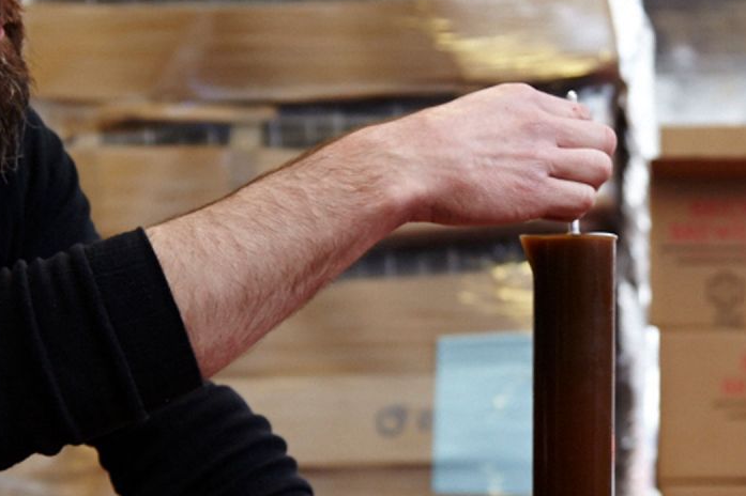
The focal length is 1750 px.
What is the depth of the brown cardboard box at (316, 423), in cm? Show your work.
Endpoints: (229, 385), (432, 379)
Physical size ≈ 30.4 cm
Size in the image = √((432 − 229)² + (385 − 379)²) = 203 px
Distance = focal length × physical size ÷ size in the image = 1750 × 30.4 ÷ 203 = 262.1 cm
